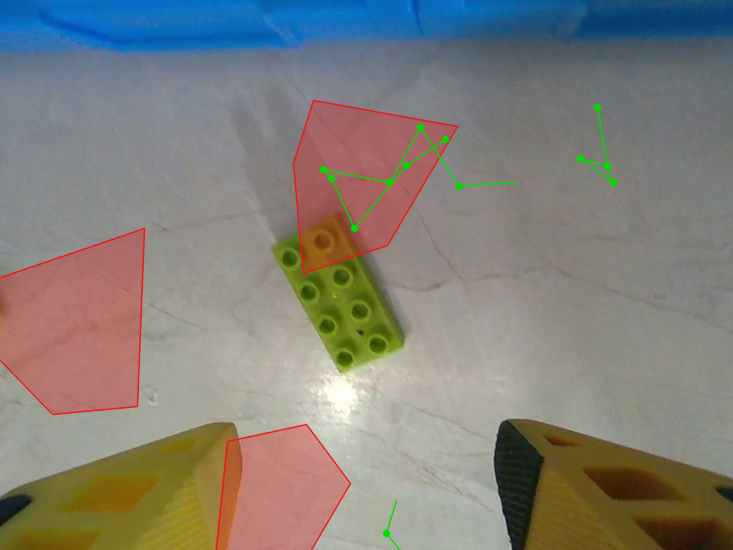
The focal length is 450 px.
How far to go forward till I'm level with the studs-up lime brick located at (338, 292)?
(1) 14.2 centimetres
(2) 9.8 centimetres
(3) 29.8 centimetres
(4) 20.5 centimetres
(2) 9.8 centimetres
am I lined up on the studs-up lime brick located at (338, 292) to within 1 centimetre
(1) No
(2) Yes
(1) No
